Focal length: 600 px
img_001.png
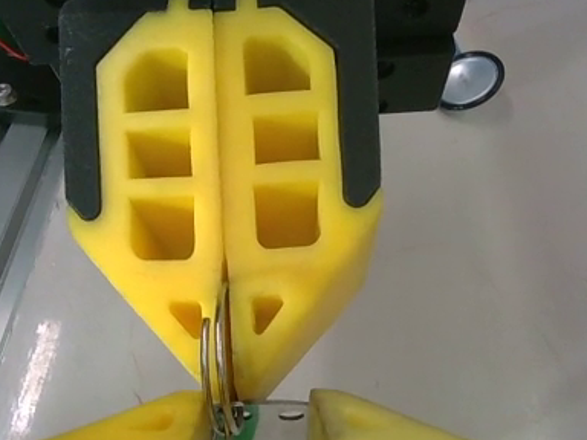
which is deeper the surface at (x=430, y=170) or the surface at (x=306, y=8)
surface at (x=430, y=170)
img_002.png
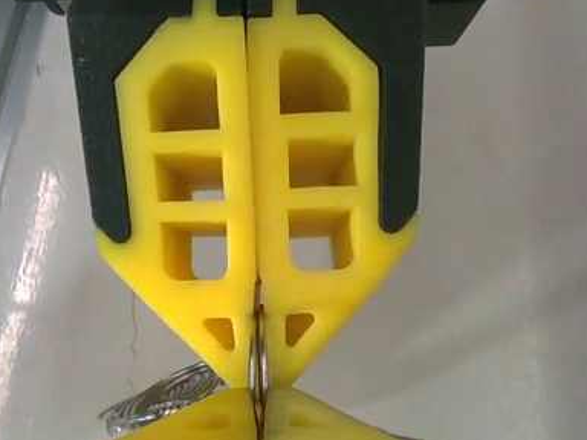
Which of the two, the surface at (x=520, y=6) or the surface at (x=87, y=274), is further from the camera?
surface at (x=520, y=6)
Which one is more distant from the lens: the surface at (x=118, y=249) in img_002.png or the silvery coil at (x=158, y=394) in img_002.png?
silvery coil at (x=158, y=394) in img_002.png
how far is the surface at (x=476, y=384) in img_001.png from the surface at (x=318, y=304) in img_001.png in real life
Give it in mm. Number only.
210
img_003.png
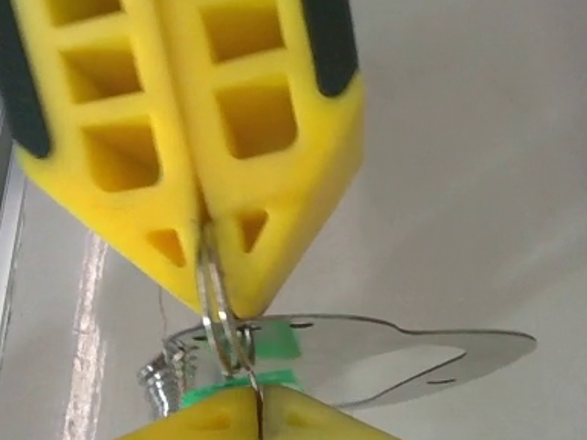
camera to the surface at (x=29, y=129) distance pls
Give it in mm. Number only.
83
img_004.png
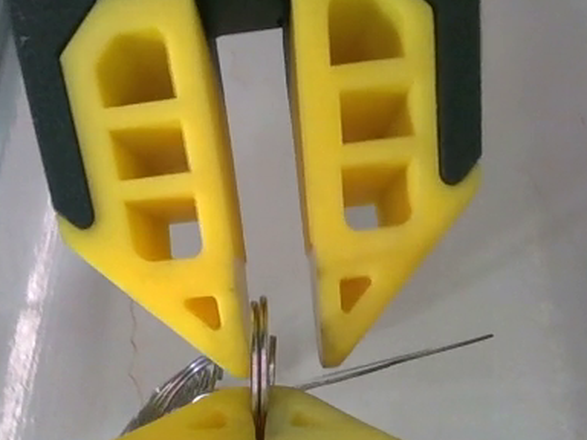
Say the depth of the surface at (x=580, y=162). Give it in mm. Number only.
296
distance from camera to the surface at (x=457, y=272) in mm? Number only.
270
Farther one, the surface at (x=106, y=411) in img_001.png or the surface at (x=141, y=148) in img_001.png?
surface at (x=106, y=411) in img_001.png
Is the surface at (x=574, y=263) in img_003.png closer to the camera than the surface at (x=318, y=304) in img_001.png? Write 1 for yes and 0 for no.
0
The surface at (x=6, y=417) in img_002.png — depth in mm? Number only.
229
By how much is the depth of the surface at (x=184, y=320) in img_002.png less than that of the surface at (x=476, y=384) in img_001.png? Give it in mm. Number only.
181
